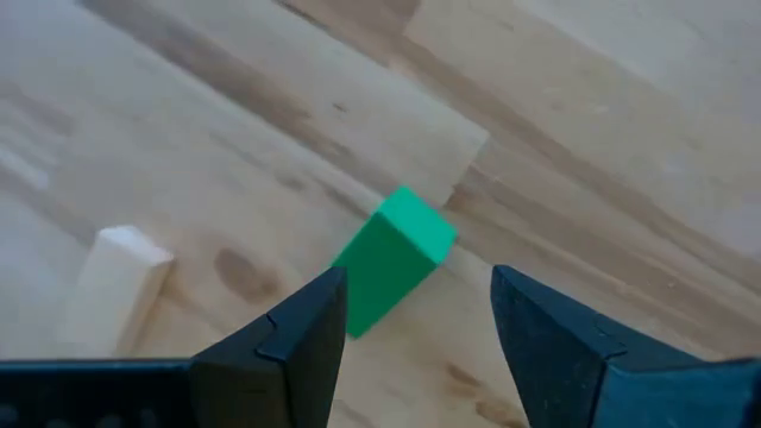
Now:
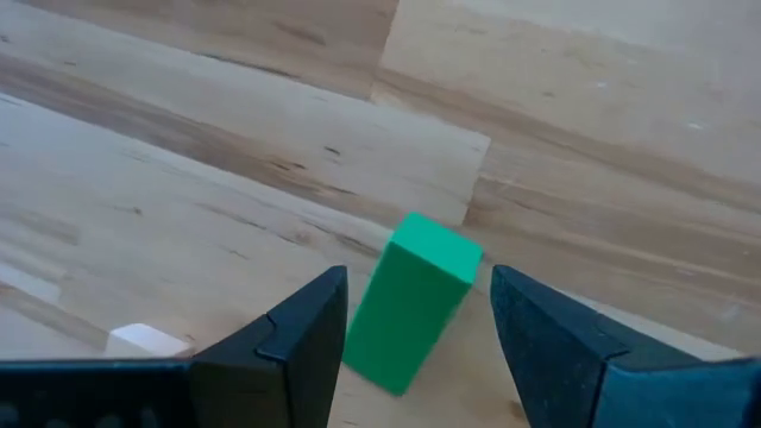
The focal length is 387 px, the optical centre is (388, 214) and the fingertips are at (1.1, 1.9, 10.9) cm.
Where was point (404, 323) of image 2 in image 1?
[374, 283]
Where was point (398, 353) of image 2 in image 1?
[363, 306]
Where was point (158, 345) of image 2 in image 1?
[143, 251]
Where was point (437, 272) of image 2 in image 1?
[413, 247]
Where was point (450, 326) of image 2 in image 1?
[410, 295]
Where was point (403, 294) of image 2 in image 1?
[379, 259]
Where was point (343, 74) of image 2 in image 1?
[366, 34]
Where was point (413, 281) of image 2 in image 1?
[390, 250]
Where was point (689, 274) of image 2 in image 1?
[623, 293]
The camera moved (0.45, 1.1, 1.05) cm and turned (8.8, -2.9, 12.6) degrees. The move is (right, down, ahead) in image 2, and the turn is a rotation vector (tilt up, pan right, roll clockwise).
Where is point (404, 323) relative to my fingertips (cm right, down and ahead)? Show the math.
Same point in image 1: (374, 283)
Lens distortion: small
Without the rotation = (374, 283) rotated by (-8.8, 2.9, -12.6) degrees = (416, 345)
Disparity in y = 345 - 323 = 22 px
Pixels from centre = 345 - 214 = 131 px
Depth = (focal length × move down - pixels from centre × move ahead) / disparity = (387 × 1.1 - 131 × 1.05) / 22 = (425.7 - 137.55) / 22 = 288.15 / 22 = 13.1 cm
Right of the camera = (x - centre x) × depth / focal length = (404 - 388) × 13.1 / 387 = 0.5 cm
Down from the camera = (y - centre y) × depth / focal length = (323 - 214) × 13.1 / 387 = 3.7 cm
From the fingertips = (right, down, depth) - fingertips = (0.5, 3.7, 13.1) - (1.1, 1.9, 10.9) = (-0.6, 1.8, 2.2) cm
Is that point where the fingertips would close? no
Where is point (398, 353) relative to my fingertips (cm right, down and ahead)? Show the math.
Same point in image 1: (363, 306)
Lens distortion: small
Without the rotation = (363, 306) rotated by (-8.8, 2.9, -12.6) degrees = (410, 372)
Disparity in y = 372 - 353 = 19 px
Pixels from centre = 372 - 214 = 158 px
Depth = (focal length × move down - pixels from centre × move ahead) / disparity = (387 × 1.1 - 158 × 1.05) / 19 = (425.7 - 165.9) / 19 = 259.8 / 19 = 13.7 cm
Right of the camera = (x - centre x) × depth / focal length = (398 - 388) × 13.7 / 387 = 0.4 cm
Down from the camera = (y - centre y) × depth / focal length = (353 - 214) × 13.7 / 387 = 4.9 cm
From the fingertips = (right, down, depth) - fingertips = (0.4, 4.9, 13.7) - (1.1, 1.9, 10.9) = (-0.7, 3.0, 2.8) cm
Is that point where the fingertips would close? no
